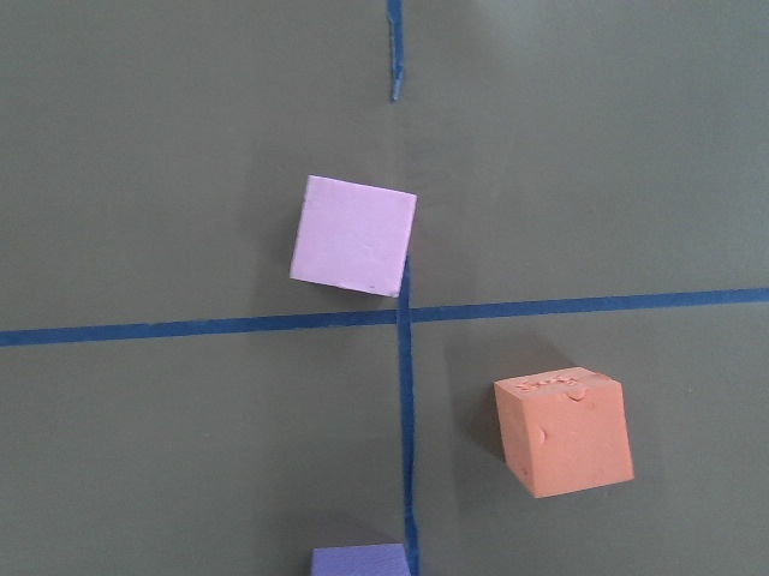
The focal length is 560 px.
Which side of the image, left or right, is nearer to the orange block at (561, 417)?
[A] right [B] left
=> [A]
If you removed whichever of the pink block at (353, 234) or the orange block at (561, 417) is further left in the image, which would remain?
[A] the pink block [B] the orange block
=> [B]
